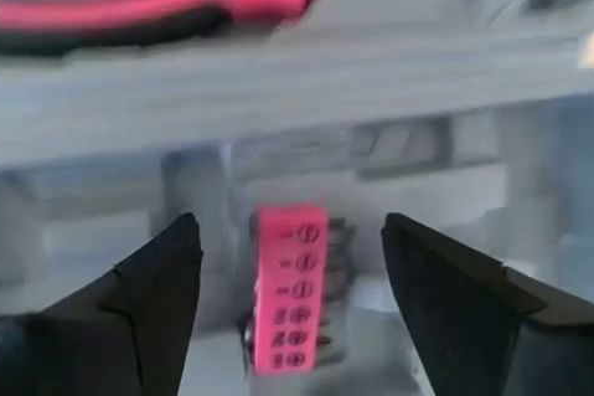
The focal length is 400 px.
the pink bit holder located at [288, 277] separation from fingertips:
1.1 centimetres
